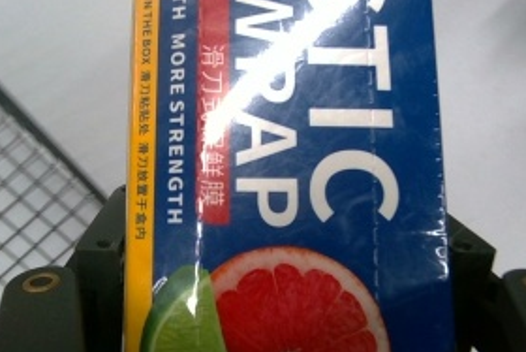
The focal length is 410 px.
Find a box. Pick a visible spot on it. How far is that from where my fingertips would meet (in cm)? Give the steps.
Where the fingertips would meet: at (258, 210), depth: about 11.2 cm
Box: at (290, 324), depth: about 6.8 cm
Ahead = object depth - fingertip depth = 6.8 - 11.2 = -4.4 cm
Right of the fingertips: about 0.2 cm
Down from the fingertips: about 1.8 cm
Straight-line distance = sqrt(ahead^2 + right^2 + down^2) = sqrt((-4.4)^2 + 0.2^2 + 1.8^2) = 4.8 cm
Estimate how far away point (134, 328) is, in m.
0.07
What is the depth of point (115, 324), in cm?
7.9
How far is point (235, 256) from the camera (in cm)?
7.0
